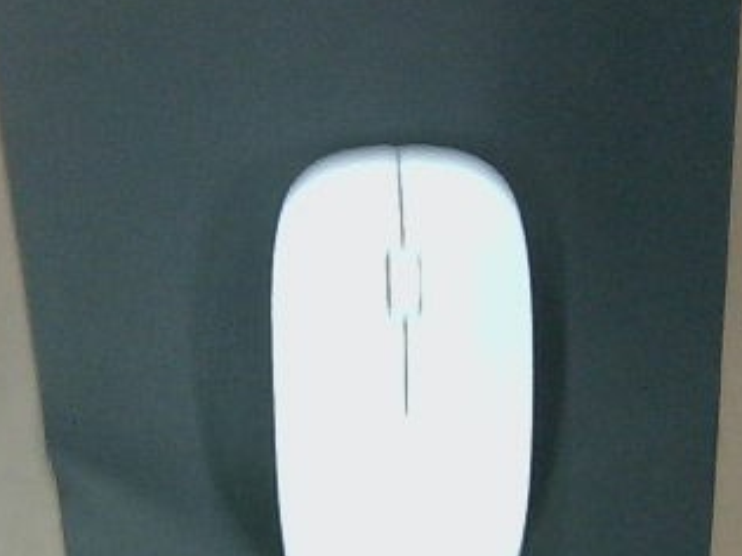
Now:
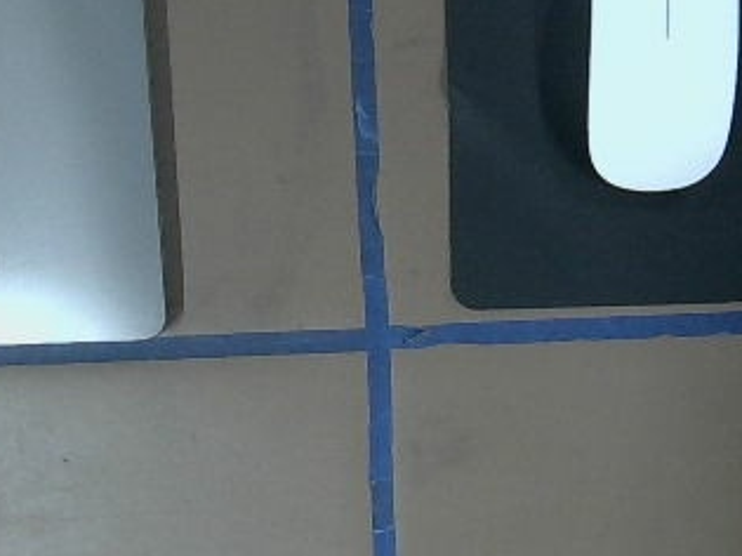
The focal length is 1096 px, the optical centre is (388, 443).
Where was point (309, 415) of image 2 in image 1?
out of view
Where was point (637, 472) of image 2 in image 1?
out of view
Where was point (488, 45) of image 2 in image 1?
[114, 386]
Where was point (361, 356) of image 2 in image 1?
out of view
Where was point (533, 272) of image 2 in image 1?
out of view
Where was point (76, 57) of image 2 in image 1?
out of view
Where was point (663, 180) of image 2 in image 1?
out of view
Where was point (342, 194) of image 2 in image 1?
out of view
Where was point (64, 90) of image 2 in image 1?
out of view
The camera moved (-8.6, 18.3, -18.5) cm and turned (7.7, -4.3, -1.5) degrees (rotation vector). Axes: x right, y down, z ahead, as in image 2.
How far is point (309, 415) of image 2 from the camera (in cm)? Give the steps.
Same point in image 1: out of view, so can't triangulate
Depth ~ 47.6 cm
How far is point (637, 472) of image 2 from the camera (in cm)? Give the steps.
Same point in image 1: out of view, so can't triangulate
Depth ~ 48.1 cm
